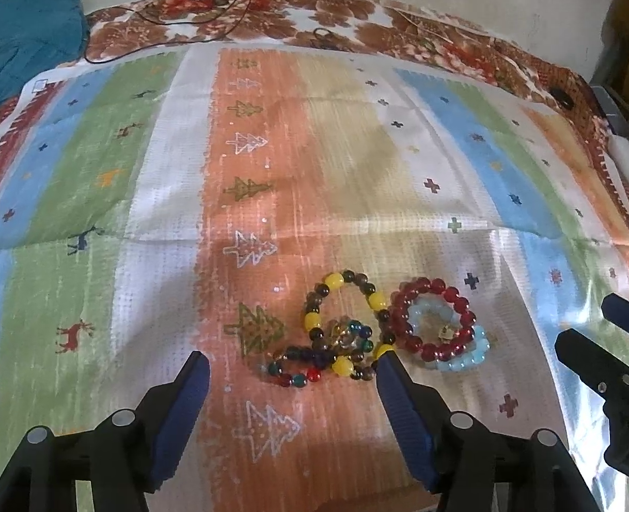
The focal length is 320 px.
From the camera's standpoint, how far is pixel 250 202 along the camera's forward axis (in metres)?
0.266

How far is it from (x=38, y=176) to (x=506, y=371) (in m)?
0.505

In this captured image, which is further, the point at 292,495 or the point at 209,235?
the point at 209,235

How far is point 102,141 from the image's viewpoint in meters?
0.284

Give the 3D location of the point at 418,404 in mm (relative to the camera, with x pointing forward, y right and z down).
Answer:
(82, 31, 43)

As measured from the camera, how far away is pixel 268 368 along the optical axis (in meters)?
0.193

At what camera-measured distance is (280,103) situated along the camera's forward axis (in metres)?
0.360

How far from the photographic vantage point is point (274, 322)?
0.213 metres

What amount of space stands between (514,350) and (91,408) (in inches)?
12.89

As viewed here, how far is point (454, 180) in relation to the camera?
0.329 metres

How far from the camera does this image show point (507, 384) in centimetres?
20.9

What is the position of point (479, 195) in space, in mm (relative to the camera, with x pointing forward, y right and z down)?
(326, 190, -72)

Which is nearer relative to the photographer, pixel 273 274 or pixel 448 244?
pixel 273 274

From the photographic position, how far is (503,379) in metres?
0.211

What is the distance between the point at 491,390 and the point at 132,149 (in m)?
0.403

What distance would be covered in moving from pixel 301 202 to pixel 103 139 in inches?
9.64

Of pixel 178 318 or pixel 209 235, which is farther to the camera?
pixel 209 235

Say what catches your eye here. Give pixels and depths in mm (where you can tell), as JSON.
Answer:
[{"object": "striped cloth", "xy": [90, 257], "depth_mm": 206}, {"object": "teal garment", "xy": [12, 41]}, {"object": "pale blue bead bracelet", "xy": [467, 356]}, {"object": "red bead bracelet", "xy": [433, 320]}, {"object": "multicoloured bead bracelet", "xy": [323, 360]}]
